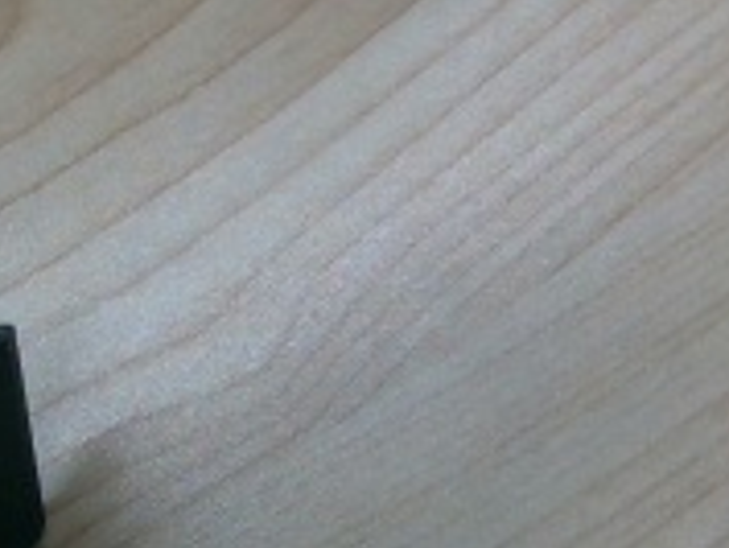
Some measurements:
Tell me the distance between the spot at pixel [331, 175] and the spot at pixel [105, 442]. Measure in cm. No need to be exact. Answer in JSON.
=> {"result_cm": 6}
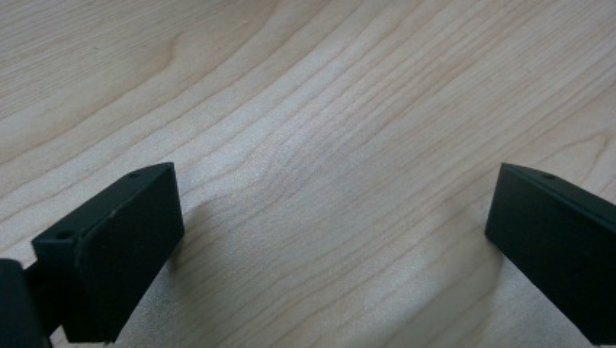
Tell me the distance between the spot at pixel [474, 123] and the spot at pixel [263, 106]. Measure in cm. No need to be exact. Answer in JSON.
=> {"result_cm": 11}
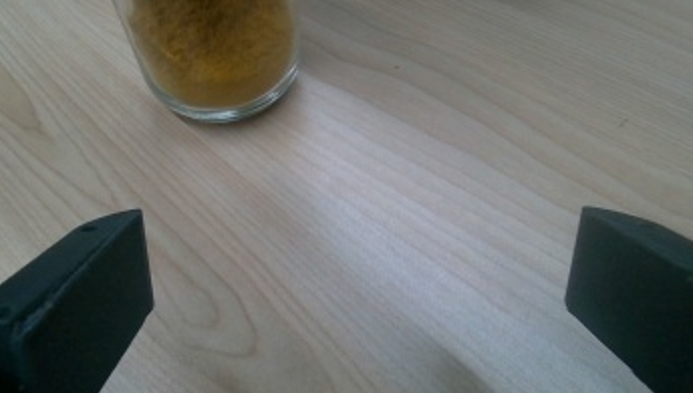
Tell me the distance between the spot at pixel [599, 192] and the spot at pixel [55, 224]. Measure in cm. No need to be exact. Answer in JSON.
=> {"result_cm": 17}
